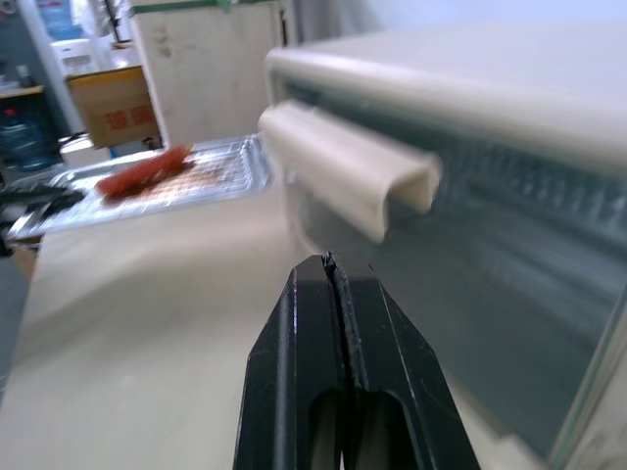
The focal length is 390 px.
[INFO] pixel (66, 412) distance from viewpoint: 0.28 meters
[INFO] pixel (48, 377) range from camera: 0.31 meters
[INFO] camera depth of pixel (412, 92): 0.16 meters
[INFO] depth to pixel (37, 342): 0.35 meters
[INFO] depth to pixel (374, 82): 0.18 meters
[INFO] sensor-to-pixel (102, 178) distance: 0.57 meters
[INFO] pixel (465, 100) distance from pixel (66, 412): 0.32 meters
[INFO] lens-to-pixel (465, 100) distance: 0.14 meters
